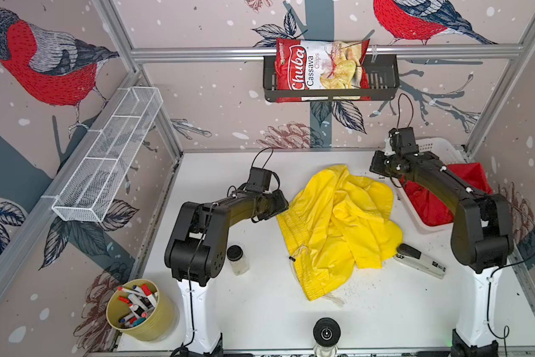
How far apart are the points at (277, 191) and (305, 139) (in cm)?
38.1
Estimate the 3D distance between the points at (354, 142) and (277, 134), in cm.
32.1
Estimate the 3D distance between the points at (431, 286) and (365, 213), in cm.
28.1
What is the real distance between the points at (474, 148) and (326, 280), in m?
0.851
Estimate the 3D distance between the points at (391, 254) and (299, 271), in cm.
28.0
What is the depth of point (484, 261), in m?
0.595
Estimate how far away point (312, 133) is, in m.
1.251
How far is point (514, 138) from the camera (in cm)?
100.7
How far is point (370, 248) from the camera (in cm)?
92.4
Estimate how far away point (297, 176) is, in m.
1.132
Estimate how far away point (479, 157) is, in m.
1.291
